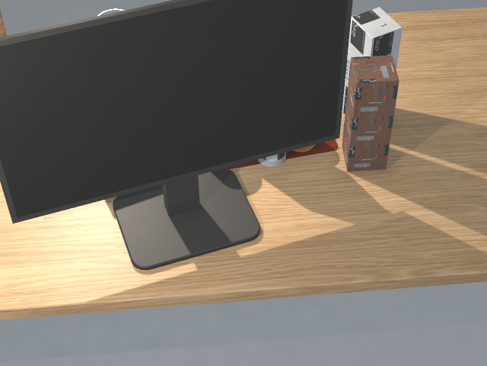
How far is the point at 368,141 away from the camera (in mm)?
1536

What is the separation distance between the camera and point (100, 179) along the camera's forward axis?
1.377m

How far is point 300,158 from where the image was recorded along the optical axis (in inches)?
63.46

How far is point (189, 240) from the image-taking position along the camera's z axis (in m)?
1.471

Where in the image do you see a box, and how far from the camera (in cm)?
[369,112], 148.7 cm

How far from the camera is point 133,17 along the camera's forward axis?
1.190 meters

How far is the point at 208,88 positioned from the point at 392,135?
0.462 meters

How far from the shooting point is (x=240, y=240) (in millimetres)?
1471

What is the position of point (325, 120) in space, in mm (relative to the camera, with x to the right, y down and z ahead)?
(132, -102, 1458)

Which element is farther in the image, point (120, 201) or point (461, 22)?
point (461, 22)

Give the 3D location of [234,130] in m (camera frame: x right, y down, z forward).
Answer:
(-0.014, -0.082, 1.402)

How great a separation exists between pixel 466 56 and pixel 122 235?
2.615 ft

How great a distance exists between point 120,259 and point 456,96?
720 millimetres

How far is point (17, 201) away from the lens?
1350mm

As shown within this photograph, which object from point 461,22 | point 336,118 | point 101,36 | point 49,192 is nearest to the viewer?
point 101,36

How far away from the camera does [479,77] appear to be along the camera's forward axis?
1.759m

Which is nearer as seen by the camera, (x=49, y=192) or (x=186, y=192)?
(x=49, y=192)

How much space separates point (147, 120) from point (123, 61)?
0.119 m
